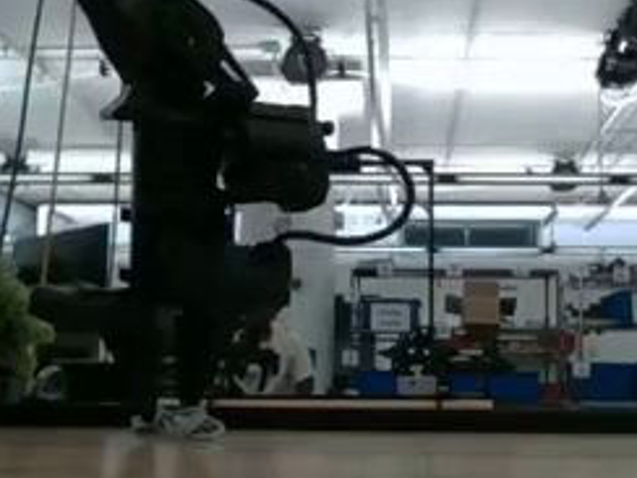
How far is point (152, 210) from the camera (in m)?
0.552
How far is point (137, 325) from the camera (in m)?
0.545
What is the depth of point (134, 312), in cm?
54.2
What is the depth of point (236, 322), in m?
0.609
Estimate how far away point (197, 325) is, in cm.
61.0
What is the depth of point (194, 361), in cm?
60.9
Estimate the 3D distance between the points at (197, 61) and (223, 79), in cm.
2.0
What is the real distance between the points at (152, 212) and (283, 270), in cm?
9.2
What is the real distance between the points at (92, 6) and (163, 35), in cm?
5.4
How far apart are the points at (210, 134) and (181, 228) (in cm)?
6.5
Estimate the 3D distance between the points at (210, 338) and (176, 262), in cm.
7.8
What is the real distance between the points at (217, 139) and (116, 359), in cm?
16.3
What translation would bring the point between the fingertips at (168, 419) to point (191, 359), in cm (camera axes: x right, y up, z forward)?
1.4, 4.1, 1.1
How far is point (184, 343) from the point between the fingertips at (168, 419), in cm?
5.6
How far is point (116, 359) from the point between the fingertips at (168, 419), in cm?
5.7
